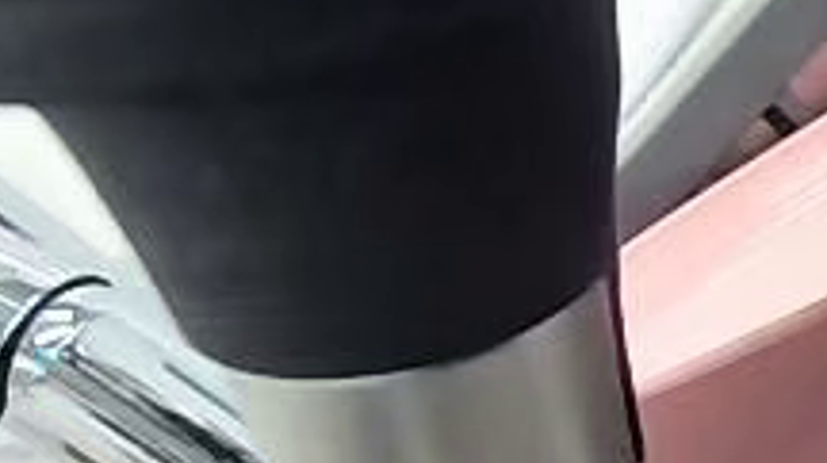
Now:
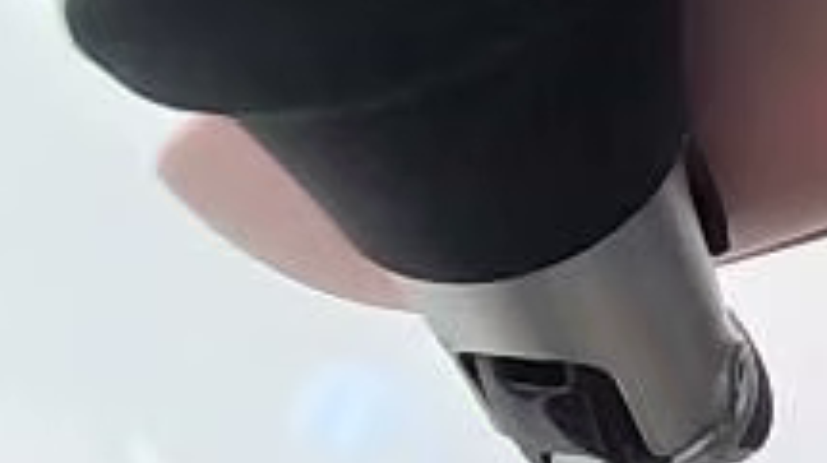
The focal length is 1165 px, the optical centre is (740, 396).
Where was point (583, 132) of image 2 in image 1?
on the gripper
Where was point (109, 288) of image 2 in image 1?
out of view
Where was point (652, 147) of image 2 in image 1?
on the gripper
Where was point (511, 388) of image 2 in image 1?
on the gripper
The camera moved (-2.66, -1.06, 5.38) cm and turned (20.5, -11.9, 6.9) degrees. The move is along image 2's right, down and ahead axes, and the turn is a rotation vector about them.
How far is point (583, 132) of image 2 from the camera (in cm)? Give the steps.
Same point in image 1: it moves with the camera, so can't triangulate
Depth ~ 6.3 cm
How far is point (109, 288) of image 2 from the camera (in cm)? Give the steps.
Same point in image 1: out of view, so can't triangulate
Depth ~ 36.8 cm
